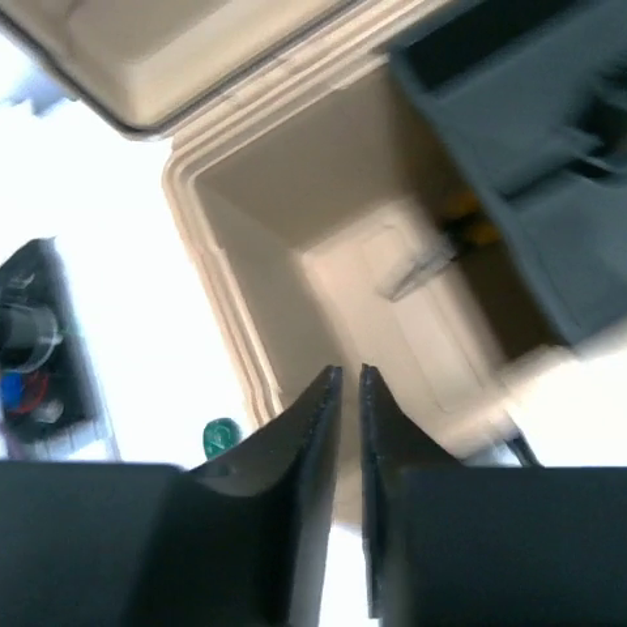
**After the wrist spins the camera half a turn around its viewing axis, where would the yellow glint be relative to the green handle: left or right?
[a] left
[b] right**
[a] left

**After mirroring the image left-to-right, on which side of the gripper, left or right, would the green handle sit?
[a] left
[b] right**
[b] right

**In photo terms, if a rope tied to the black tray at (608,144) is pulled rightwards, does the black tray at (608,144) move away from the centre or toward the centre?
[a] away from the centre
[b] toward the centre**
[a] away from the centre

**Splitting the photo into two halves along a vertical line through the gripper, is the yellow glint missing from the right or left part?
[a] left
[b] right**
[a] left

